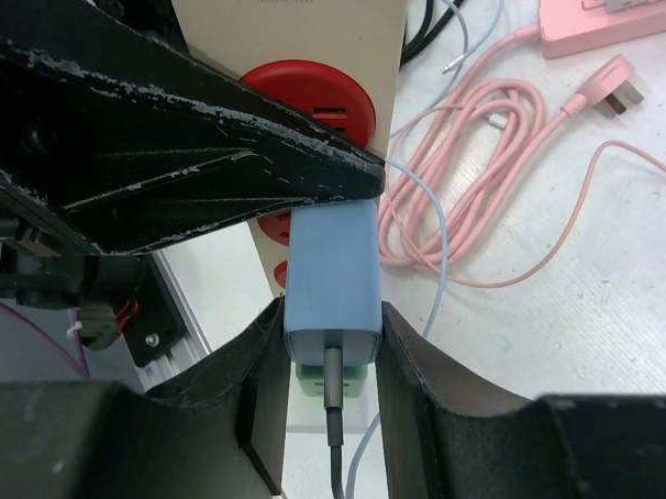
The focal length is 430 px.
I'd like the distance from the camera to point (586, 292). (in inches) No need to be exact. 12 in
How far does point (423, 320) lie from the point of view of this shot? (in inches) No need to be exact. 14 in
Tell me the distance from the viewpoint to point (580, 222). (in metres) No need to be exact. 0.31 m
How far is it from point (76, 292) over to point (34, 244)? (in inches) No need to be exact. 12 in
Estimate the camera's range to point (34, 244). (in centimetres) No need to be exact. 11 cm
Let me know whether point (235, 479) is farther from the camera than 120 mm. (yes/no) no
